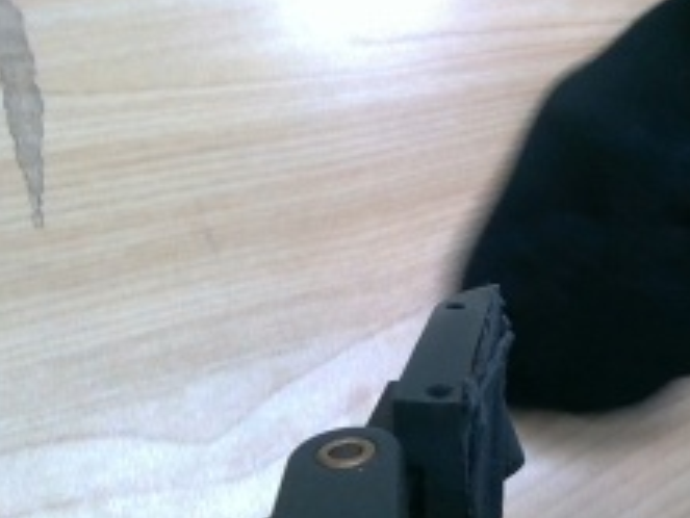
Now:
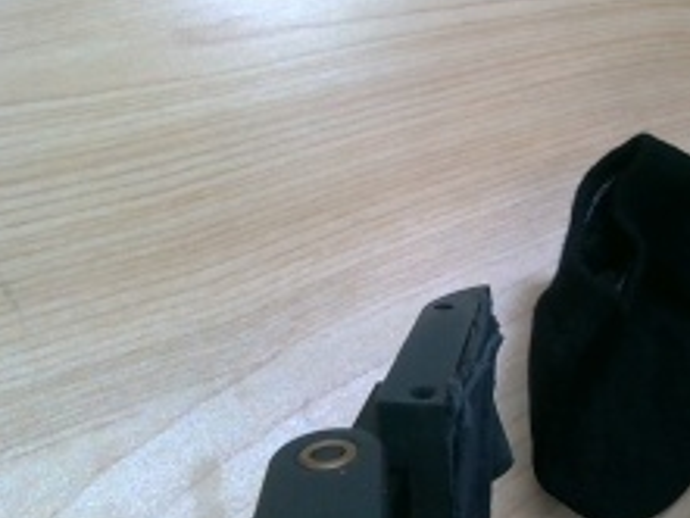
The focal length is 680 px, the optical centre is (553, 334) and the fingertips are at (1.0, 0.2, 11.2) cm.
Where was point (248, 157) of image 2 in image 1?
[402, 141]
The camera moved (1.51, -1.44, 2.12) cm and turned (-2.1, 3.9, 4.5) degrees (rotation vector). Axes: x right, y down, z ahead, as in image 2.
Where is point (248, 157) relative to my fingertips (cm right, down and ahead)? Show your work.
Match in image 1: (402, 141)
Lens distortion: small
Without the rotation = (402, 141) rotated by (2.1, -3.9, -4.5) degrees = (334, 125)
Disparity in x = 334 - 248 = 86 px
Pixels from centre = 334 - 553 = -219 px
Depth = (focal length * move right - pixels from centre * move ahead) / disparity = (680 * 1.51 - (-219) * 2.12) / 86 = (1026.8 - (-464.28)) / 86 = 1491.08 / 86 = 17.3 cm
Right of the camera = (x - centre x) * depth / focal length = (248 - 553) * 17.3 / 680 = -7.8 cm
Down from the camera = (y - centre y) * depth / focal length = (157 - 334) * 17.3 / 680 = -4.5 cm
From the fingertips = (right, down, depth) - fingertips = (-7.8, -4.5, 17.3) - (1.0, 0.2, 11.2) = (-8.8, -4.7, 6.1) cm
Between the fingers? no
